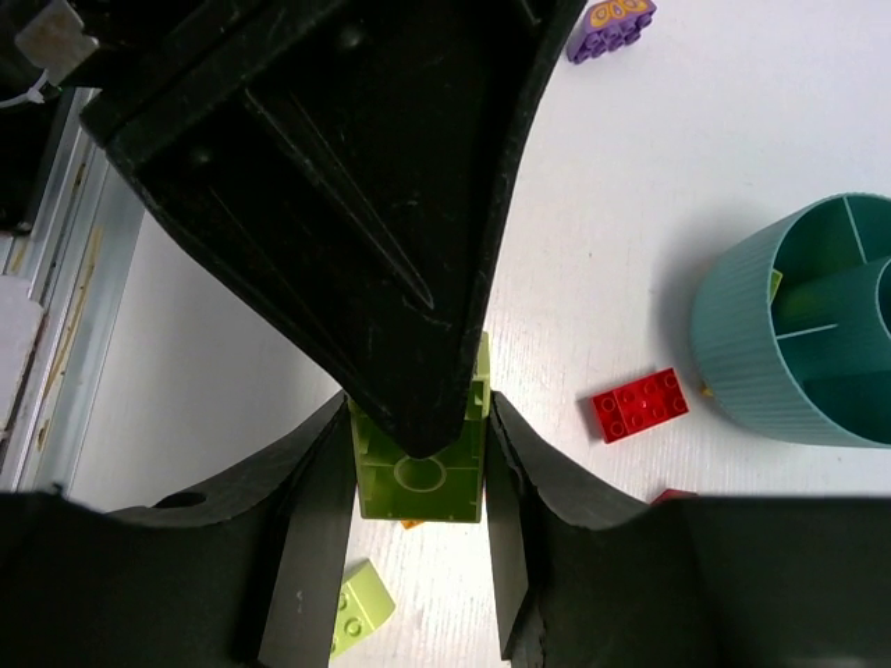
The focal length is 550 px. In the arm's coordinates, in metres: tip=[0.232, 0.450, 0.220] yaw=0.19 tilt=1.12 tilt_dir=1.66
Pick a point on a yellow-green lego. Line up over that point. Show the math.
Yellow-green lego: at (366, 604)
Where the gripper would land: (422, 402)
Error right in the picture: about 0.000 m
Error up in the picture: about -0.095 m
Picture right, in the arm's axes = (cos(yaw), sin(yaw)) = (cos(0.19), sin(0.19)) = (0.982, 0.189)
Picture up, in the arm's axes = (-sin(yaw), cos(yaw)) = (-0.189, 0.982)
Move = error right * picture right + error up * picture up = 0.000 * (0.982, 0.189) + (-0.095) * (-0.189, 0.982) = (0.018, -0.093) m
New position = tip + move = (0.232, 0.450) + (0.018, -0.093) = (0.250, 0.357) m
Length of the move = sqrt(0.018^2 + (-0.093)^2) = 0.095 m
Lined up to begin with (within 0.02 m)? 0.095 >= 0.02, so no
